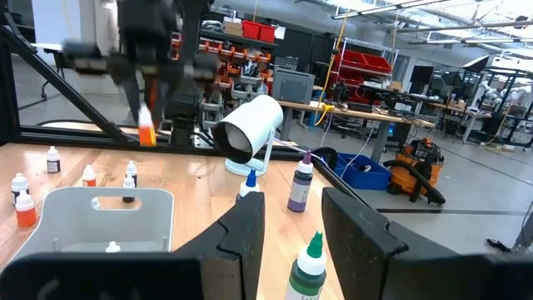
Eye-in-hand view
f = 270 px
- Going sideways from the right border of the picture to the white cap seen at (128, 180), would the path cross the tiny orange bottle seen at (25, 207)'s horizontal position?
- no
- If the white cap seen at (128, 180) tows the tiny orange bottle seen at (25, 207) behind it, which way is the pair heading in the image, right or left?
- right
